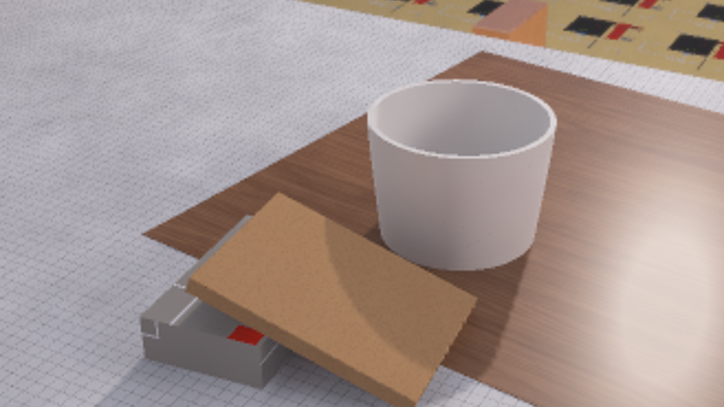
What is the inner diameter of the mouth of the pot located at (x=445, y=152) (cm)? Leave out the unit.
11.3

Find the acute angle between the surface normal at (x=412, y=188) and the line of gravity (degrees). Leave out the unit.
84

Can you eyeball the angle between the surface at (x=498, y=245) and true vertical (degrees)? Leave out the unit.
7

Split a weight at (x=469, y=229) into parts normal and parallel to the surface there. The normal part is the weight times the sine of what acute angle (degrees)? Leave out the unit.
6

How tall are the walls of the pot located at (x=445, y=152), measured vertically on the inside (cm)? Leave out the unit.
7.8

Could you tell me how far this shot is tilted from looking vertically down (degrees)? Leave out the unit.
61

